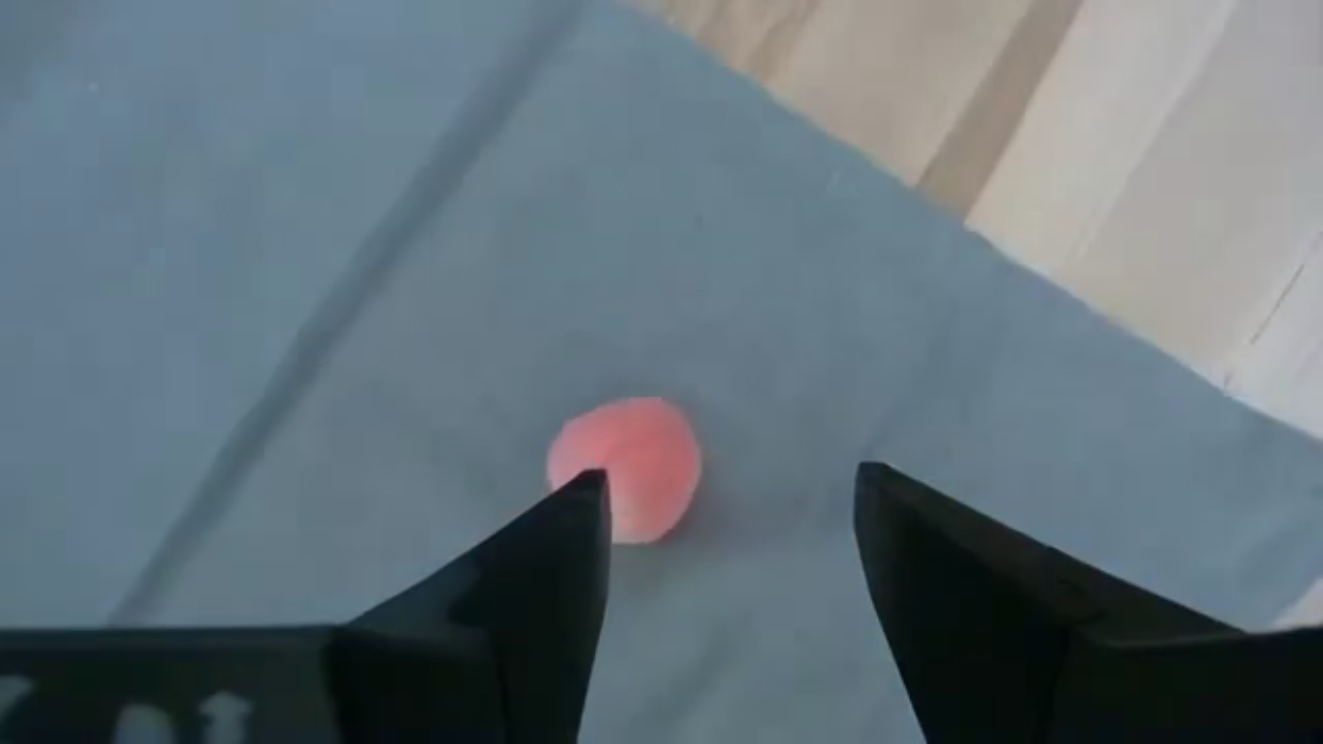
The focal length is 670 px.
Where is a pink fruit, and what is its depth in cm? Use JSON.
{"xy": [631, 441], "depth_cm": 15.9}
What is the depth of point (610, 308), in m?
0.166
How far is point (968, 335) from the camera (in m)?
0.167
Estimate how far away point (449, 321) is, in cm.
16.4
